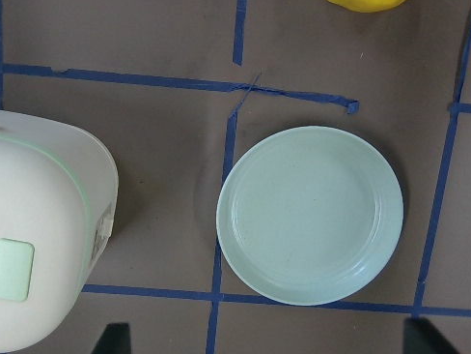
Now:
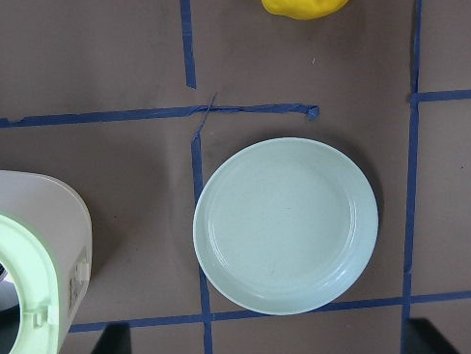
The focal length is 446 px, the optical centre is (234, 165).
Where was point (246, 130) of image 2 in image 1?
[284, 114]
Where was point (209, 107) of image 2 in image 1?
[251, 86]
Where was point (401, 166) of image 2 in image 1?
[431, 174]
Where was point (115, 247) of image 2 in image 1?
[136, 212]
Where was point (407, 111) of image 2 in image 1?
[446, 120]
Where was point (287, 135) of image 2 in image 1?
[324, 125]
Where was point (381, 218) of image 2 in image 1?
[405, 223]
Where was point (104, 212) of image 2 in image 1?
[131, 175]
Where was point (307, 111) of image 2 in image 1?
[347, 105]
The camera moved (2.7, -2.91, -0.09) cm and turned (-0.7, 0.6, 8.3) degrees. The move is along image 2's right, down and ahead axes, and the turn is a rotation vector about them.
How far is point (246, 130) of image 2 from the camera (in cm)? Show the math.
Same point in image 1: (284, 114)
Lens distortion: small
Without the rotation = (284, 114) rotated by (0.7, -0.6, -8.3) degrees = (271, 102)
Shift in y = 102 − 130 = -28 px
Pixels from centre = 102 − 165 = -63 px
Depth = (focal length × move down − pixels from centre × move ahead) / shift = (446 × (-2.91) − (-63) × (-0.09)) / (-28) = (-1297.86 − 5.67) / (-28) = -1303.53 / (-28) = 46.6 cm
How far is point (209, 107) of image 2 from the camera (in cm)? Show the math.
Same point in image 1: (251, 86)
Lens distortion: small
Without the rotation = (251, 86) rotated by (0.7, -0.6, -8.3) degrees = (234, 79)
Shift in y = 79 − 107 = -28 px
Pixels from centre = 79 − 165 = -86 px
Depth = (focal length × move down − pixels from centre × move ahead) / shift = (446 × (-2.91) − (-86) × (-0.09)) / (-28) = (-1297.86 − 7.74) / (-28) = -1305.6 / (-28) = 46.6 cm
